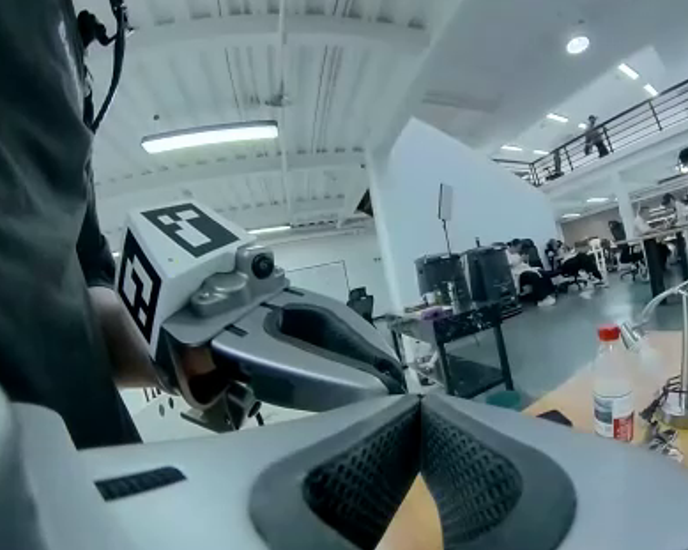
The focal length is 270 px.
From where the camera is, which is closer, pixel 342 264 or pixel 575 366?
pixel 575 366

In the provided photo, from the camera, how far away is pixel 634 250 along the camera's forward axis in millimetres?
2324

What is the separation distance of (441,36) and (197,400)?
2197 mm

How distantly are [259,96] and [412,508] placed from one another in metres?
2.816

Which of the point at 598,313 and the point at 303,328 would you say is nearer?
the point at 303,328

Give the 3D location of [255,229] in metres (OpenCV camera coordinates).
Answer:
(-1.546, -0.782, 4.763)

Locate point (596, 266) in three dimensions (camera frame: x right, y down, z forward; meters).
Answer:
(3.642, -0.135, 2.763)

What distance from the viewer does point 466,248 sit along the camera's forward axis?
3221mm

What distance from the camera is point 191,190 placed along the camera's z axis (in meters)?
3.684

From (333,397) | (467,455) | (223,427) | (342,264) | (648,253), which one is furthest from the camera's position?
(342,264)

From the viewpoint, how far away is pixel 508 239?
11.027ft

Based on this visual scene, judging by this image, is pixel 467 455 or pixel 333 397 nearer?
pixel 467 455

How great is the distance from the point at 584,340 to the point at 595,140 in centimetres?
397.3

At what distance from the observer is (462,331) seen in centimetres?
144.6

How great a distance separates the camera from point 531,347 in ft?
6.516

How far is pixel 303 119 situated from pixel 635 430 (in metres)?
3.165

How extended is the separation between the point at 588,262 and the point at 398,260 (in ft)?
9.489

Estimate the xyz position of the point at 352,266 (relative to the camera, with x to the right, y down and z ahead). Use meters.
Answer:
(0.152, -0.159, 4.873)

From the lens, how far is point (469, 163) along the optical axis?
336.5 centimetres

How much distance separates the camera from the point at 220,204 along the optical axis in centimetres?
439.0

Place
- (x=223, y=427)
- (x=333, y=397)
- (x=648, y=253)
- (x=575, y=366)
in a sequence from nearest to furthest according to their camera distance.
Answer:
(x=333, y=397)
(x=223, y=427)
(x=575, y=366)
(x=648, y=253)

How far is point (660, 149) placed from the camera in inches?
81.18

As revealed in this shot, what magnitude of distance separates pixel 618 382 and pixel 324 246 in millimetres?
4747
